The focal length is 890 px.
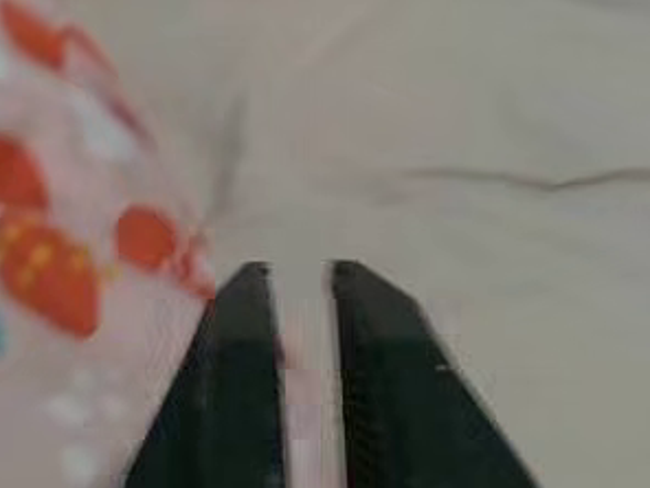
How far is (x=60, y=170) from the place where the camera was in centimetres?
23.6

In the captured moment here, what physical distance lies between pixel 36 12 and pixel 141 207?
87mm

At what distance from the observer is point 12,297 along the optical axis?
174 millimetres

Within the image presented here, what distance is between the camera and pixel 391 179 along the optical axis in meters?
0.435

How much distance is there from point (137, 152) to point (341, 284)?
0.187 meters

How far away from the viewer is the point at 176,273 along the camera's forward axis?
241 millimetres

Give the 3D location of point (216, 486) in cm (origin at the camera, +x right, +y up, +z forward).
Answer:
(-0.9, -1.9, 7.1)

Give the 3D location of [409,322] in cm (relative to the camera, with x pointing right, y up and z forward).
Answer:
(0.8, -0.8, 9.2)

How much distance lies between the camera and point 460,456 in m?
0.077

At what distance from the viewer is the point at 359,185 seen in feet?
1.403

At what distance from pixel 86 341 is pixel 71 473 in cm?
4.6

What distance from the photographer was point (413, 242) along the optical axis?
399mm

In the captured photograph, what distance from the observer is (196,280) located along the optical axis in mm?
248

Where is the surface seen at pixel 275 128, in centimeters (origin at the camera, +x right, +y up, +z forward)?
(-2.6, 5.8, 45.4)

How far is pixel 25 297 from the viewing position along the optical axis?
0.177 metres

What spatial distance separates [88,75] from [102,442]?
16.9 cm
